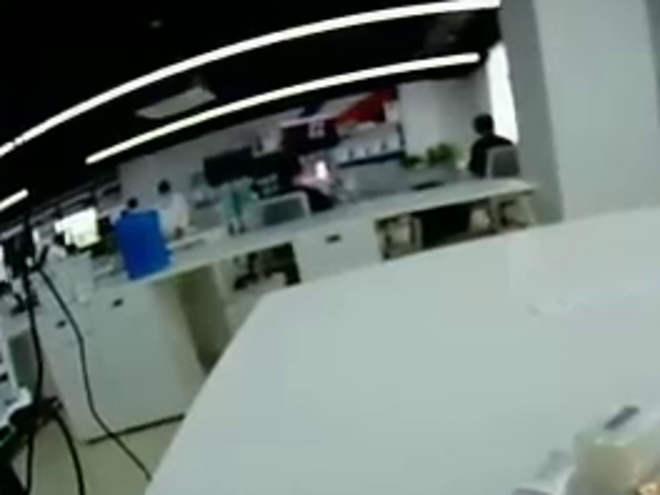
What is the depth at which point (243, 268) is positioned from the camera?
4.967 metres

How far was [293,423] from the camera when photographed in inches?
19.41

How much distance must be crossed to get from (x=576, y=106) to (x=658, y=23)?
1.251 m

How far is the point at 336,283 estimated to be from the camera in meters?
1.095

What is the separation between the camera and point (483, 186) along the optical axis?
9.443ft

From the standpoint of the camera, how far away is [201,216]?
17.683ft

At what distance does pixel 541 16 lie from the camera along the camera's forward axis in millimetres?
2445

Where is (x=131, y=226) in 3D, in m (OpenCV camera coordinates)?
(-1.078, -0.150, 2.698)

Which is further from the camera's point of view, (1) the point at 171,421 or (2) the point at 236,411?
(1) the point at 171,421

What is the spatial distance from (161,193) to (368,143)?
2.449 metres

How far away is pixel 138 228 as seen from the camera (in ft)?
8.892

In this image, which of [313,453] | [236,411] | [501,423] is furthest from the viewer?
[236,411]

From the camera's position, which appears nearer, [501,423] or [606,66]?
[501,423]

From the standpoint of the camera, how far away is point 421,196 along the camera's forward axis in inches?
118.18

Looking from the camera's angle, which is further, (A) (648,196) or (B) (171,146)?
(B) (171,146)

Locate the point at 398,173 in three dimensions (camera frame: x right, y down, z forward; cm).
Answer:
(50.9, -56.5, 406.7)

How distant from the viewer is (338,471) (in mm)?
384

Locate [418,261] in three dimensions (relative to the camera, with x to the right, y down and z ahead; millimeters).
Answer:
(185, 29, 1094)

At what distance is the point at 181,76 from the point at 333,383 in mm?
5497

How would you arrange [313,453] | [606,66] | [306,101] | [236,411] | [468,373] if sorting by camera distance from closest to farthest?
[313,453], [468,373], [236,411], [606,66], [306,101]

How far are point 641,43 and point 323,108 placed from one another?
12.444ft

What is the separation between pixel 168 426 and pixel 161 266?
80.7cm

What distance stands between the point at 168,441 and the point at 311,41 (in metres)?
4.418
